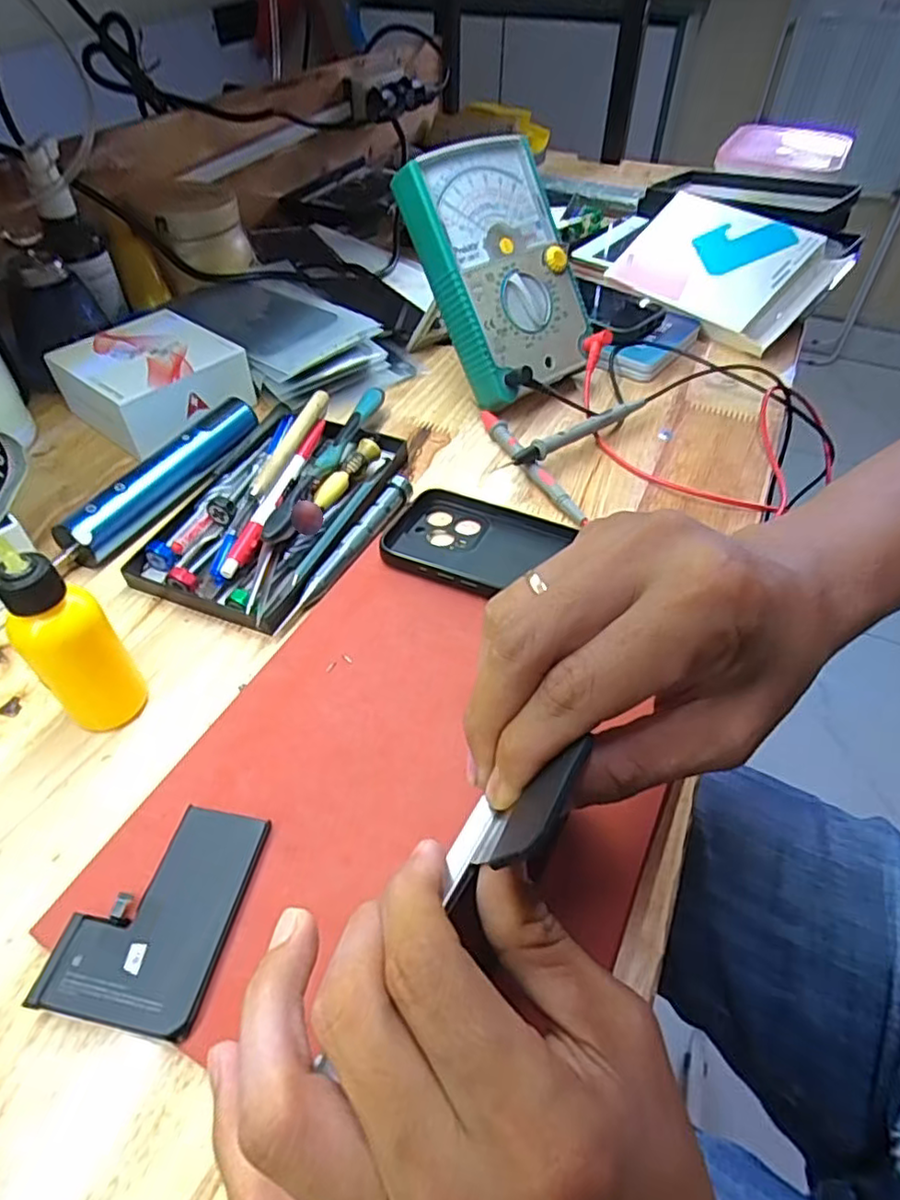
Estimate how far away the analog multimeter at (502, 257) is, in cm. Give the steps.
Edge pixels: (451, 145), (545, 384)
Actual span ~ 18.2 cm
Apparent span = sqrt((545 - 451)**2 + (384 - 145)**2) = 257 px
Focal length ~ 650 px
Distance = focal length * actual span / apparent span = 650 * 18.2 / 257 = 46.0 cm
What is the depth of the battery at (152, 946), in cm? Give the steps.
Edge pixels: (193, 806), (105, 1026)
Actual span ~ 8.8 cm
Apparent span = sqrt((193 - 105)**2 + (1026 - 806)**2) = 237 px
Distance = focal length * actual span / apparent span = 650 * 8.8 / 237 = 24.1 cm
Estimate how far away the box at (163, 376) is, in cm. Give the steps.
Edge pixels: (83, 421), (238, 345)
Actual span ~ 12.6 cm
Apparent span = sqrt((238 - 83)**2 + (421 - 345)**2) = 173 px
Distance = focal length * actual span / apparent span = 650 * 12.6 / 173 = 47.3 cm
